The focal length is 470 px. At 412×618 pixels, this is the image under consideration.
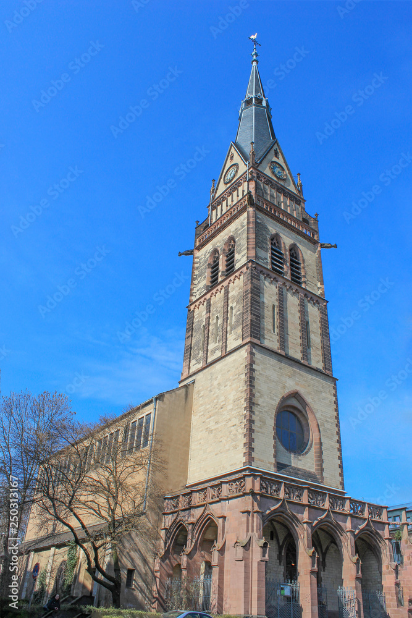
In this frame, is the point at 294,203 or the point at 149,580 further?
the point at 294,203

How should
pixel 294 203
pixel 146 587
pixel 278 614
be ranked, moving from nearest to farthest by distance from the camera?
pixel 278 614 < pixel 146 587 < pixel 294 203

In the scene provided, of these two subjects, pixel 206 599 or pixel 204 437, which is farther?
pixel 204 437

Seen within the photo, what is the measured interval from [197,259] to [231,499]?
20996mm

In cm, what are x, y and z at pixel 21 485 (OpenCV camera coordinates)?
(-932, 890, 2394)

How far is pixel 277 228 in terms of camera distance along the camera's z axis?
3347 cm

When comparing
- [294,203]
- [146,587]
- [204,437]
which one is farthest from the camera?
[294,203]

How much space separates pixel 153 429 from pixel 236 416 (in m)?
4.94

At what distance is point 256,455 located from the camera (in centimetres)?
2280

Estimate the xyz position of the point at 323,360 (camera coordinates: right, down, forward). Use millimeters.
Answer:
(7497, 3277, 30156)

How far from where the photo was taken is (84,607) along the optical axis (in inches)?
860

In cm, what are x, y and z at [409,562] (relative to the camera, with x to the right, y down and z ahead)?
(903, 1123, 2102)

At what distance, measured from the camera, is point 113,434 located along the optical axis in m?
25.2

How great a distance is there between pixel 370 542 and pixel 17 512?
16.6 metres

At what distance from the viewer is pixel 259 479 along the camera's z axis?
62.5 ft

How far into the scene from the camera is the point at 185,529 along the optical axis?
22719 millimetres

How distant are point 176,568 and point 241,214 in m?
22.0

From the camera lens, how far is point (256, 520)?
18.2 meters

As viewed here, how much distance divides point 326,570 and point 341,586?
238 cm

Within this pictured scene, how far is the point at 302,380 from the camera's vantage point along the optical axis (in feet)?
91.5

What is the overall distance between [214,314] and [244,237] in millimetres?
5513

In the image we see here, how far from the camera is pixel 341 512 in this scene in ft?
69.2

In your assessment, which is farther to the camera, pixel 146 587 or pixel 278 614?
pixel 146 587
